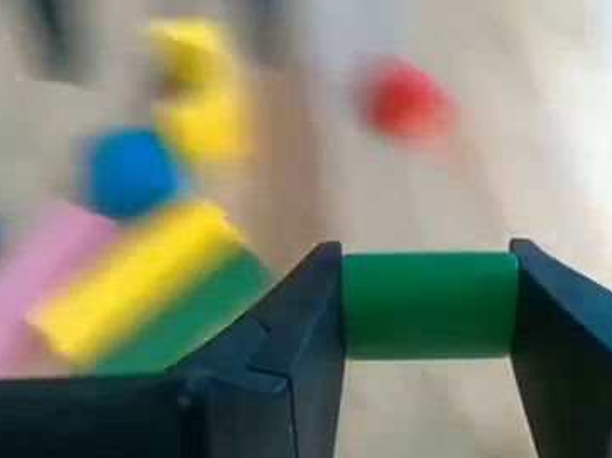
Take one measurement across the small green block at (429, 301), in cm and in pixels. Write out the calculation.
Physical size ≈ 1.9 cm
Endpoints: (429, 252), (431, 358)
Size in pixels = √((431 - 429)² + (358 - 252)²) = 106 px
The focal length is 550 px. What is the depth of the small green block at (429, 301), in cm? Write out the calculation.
Distance = focal length × physical size / size in pixels = 550 × 1.9 / 106 = 9.9 cm
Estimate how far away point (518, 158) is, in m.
0.285
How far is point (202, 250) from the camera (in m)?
0.218
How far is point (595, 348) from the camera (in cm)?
6.6
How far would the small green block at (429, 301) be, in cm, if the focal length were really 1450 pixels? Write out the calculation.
Distance = focal length × physical size / size in pixels = 1450 × 1.9 / 106 = 26.0 cm
